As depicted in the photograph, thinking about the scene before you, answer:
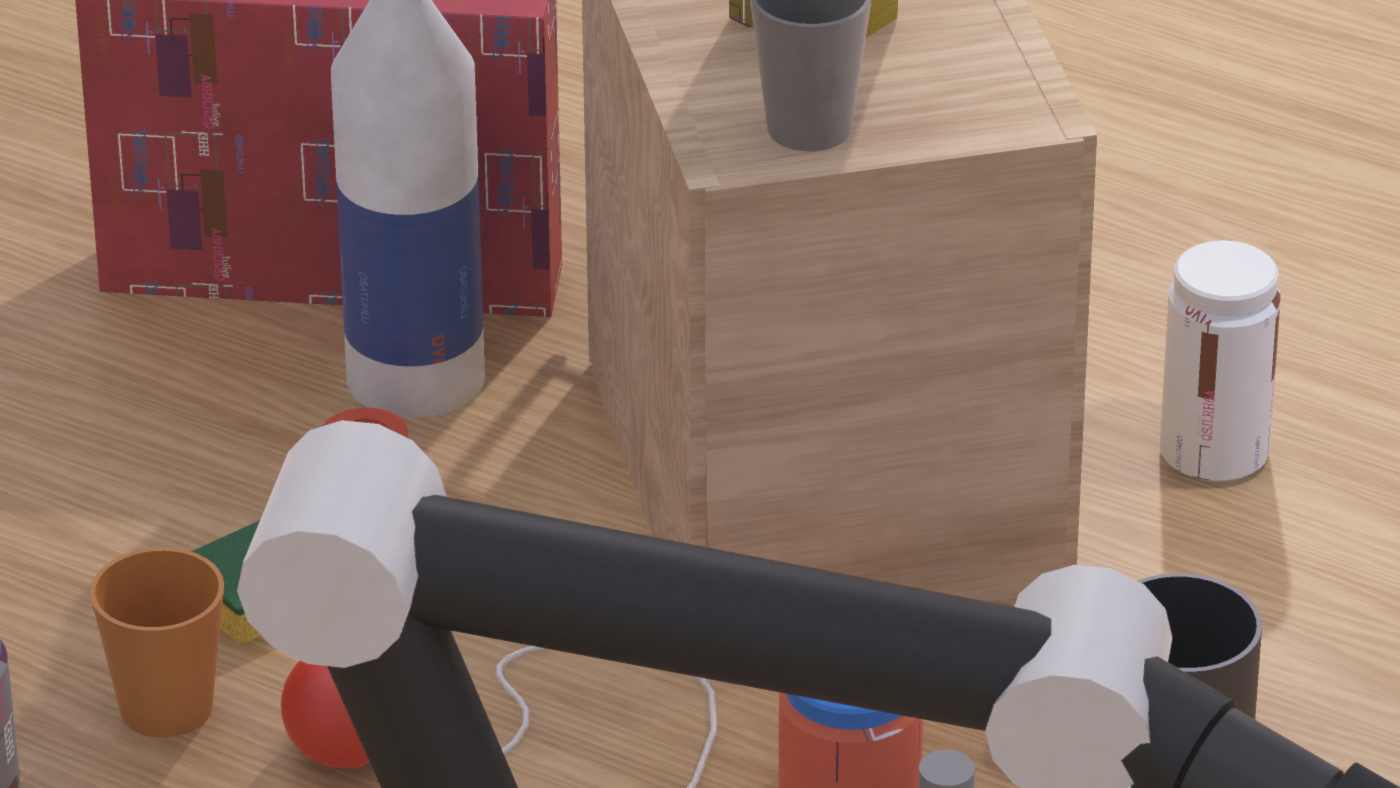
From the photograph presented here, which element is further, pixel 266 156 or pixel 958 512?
pixel 266 156

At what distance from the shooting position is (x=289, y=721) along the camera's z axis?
313.6 centimetres

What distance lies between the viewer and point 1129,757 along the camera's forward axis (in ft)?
8.707

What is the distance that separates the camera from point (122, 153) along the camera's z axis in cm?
348.1

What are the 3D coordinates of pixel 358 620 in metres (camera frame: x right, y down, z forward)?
(-0.161, 0.106, 2.567)

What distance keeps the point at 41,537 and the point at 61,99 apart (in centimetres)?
49.0

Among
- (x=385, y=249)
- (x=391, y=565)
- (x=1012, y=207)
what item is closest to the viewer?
(x=391, y=565)

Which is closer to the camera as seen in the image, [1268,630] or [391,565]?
[391,565]

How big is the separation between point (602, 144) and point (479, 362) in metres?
0.201

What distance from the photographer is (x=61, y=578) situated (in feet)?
10.847

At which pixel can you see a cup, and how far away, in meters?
[810,68], 3.051 meters

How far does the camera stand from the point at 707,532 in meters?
3.203

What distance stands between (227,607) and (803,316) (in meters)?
0.400

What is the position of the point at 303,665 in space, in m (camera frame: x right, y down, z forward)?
(-0.228, 0.156, 3.140)

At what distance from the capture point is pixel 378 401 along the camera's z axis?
135.27 inches

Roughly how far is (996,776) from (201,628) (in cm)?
46.6

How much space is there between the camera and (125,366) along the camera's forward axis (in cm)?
348.2

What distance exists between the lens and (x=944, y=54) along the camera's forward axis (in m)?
3.174
